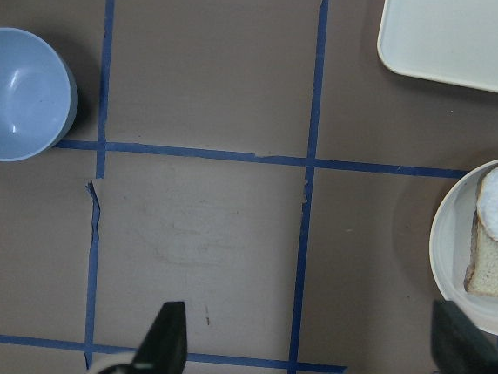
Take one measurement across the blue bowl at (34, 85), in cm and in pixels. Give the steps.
Actual size ≈ 12.1 cm
Opposite edges: (35, 36), (35, 154)
Size in the image = 154 - 36 = 118 px
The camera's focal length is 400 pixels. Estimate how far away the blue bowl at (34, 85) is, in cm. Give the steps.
Depth = focal length * actual size / size in the image = 400 * 12.1 / 118 = 41.0 cm
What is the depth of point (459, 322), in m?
0.127
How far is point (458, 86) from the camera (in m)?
0.456
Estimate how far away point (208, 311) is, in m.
0.471
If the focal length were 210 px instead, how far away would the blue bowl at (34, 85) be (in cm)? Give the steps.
Depth = focal length * actual size / size in the image = 210 * 12.1 / 118 = 21.5 cm
